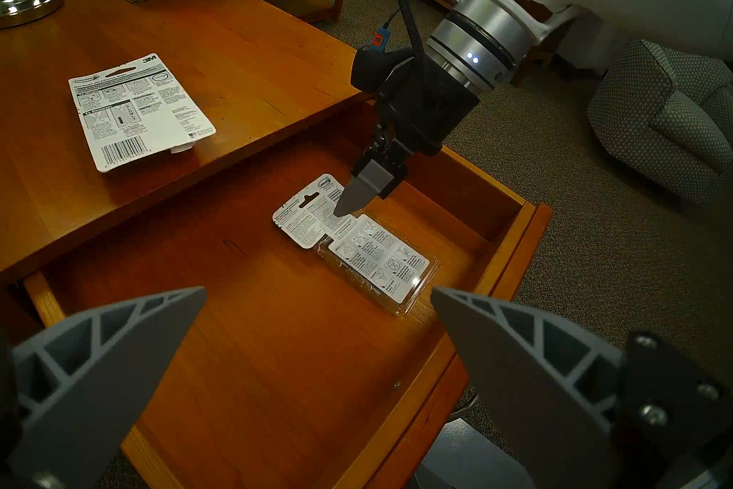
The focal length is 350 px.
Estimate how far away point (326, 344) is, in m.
0.323
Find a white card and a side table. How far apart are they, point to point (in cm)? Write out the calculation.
White card: pixel (140, 112), depth ≈ 30.2 cm
Side table: pixel (10, 159), depth ≈ 26.6 cm
Gap in the image plane ≈ 11.8 cm
Depth gap = 30.2 - 26.6 = 3.6 cm
Distance = sqrt(gap in the image plane^2 + depth gap^2) = sqrt(11.8^2 + 3.6^2) = 12.3 cm
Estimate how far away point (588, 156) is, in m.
1.716
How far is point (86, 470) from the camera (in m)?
0.060
